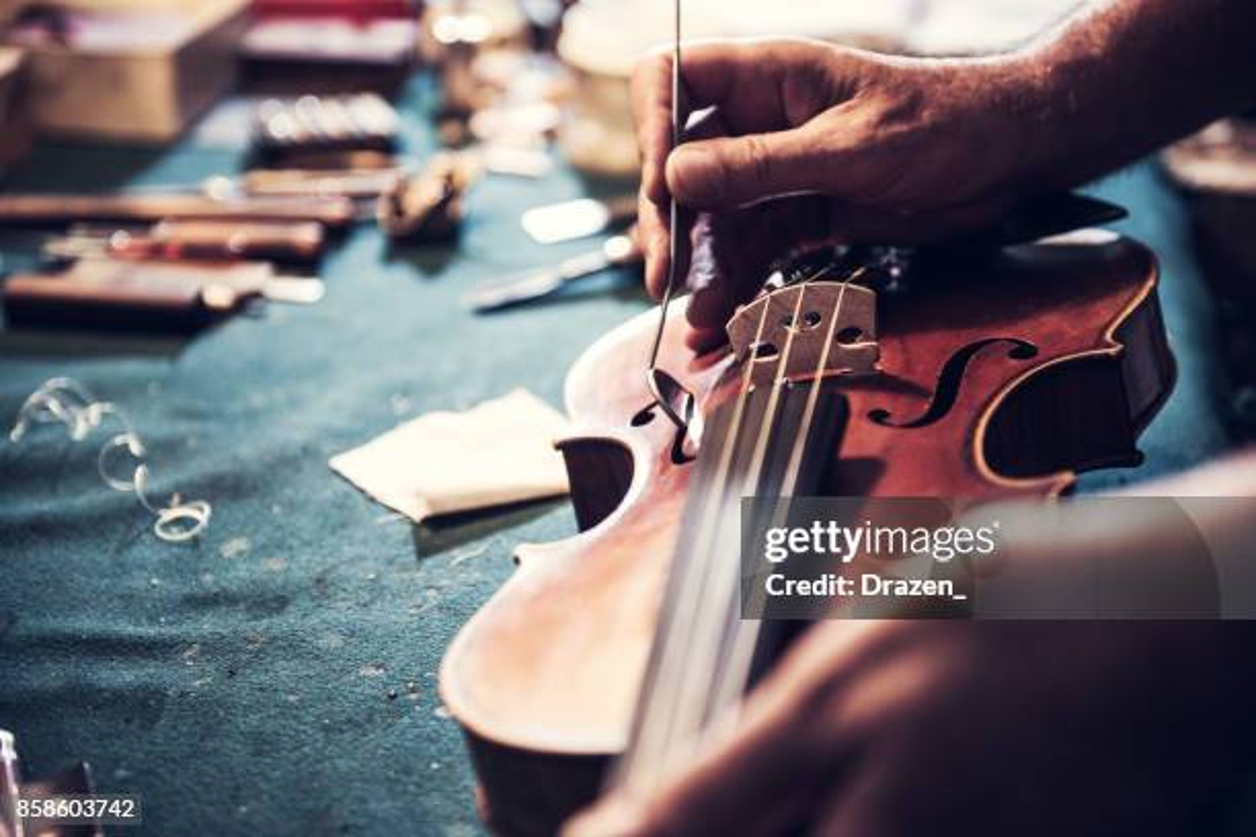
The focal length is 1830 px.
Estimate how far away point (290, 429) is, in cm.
61.7
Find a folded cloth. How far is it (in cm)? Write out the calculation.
Position in the image: (462, 458)
Edges: (337, 472), (565, 429)
Size in the image = √((565 - 337)² + (472 - 429)²) = 232 px
Actual size ≈ 7.5 cm
Depth = focal length · actual size / size in the image = 1830 · 7.5 / 232 = 59.2 cm
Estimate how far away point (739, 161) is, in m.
0.506
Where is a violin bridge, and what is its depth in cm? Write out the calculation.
Position in the image: (807, 331)
Edges: (729, 339), (875, 325)
Size in the image = √((875 - 729)² + (339 - 325)²) = 147 px
Actual size ≈ 4.0 cm
Depth = focal length · actual size / size in the image = 1830 · 4.0 / 147 = 49.8 cm
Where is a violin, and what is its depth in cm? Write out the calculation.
Position in the image: (780, 427)
Edges: (454, 716), (1137, 243)
Size in the image = √((1137 - 454)² + (716 - 243)²) = 831 px
Actual size ≈ 20.7 cm
Depth = focal length · actual size / size in the image = 1830 · 20.7 / 831 = 45.6 cm
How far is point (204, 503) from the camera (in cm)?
57.4
